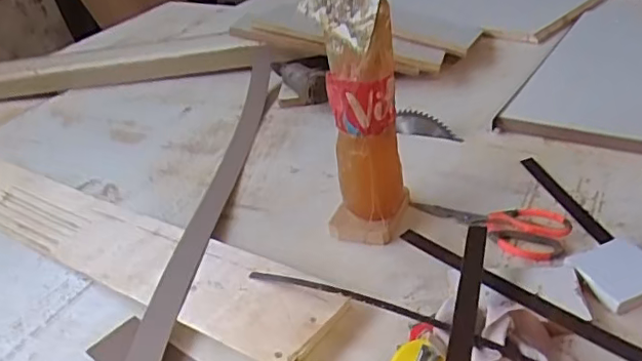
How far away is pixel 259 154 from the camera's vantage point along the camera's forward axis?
945 mm

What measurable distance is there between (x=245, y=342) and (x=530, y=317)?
0.937 ft

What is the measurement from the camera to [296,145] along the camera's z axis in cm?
95.9

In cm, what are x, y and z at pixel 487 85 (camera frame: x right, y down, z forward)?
(33.1, -18.8, 113.8)

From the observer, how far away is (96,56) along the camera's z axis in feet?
4.574

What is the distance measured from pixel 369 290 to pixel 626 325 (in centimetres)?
26.3

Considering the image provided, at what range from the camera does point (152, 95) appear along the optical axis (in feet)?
3.762

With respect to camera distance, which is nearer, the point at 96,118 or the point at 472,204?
the point at 472,204

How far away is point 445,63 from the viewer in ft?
3.790

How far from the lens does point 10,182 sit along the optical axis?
3.137 ft

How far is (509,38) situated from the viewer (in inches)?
49.62

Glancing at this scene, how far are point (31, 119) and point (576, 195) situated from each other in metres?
0.983

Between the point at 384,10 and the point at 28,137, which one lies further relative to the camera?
the point at 28,137

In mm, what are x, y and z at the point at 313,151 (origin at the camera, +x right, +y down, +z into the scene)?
(-12, -46, 921)

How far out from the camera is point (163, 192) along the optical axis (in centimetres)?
88.6

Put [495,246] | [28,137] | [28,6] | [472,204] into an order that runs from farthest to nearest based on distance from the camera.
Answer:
[28,6]
[28,137]
[472,204]
[495,246]

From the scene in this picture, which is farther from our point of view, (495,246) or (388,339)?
(495,246)

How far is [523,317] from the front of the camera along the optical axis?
56.6cm

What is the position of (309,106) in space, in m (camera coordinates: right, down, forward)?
(-0.020, -0.132, 1.028)

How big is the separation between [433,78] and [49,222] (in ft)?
2.328

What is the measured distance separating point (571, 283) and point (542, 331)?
0.239ft

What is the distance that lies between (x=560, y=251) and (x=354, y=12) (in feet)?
1.186

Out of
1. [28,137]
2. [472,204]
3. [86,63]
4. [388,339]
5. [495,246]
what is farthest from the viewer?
[86,63]
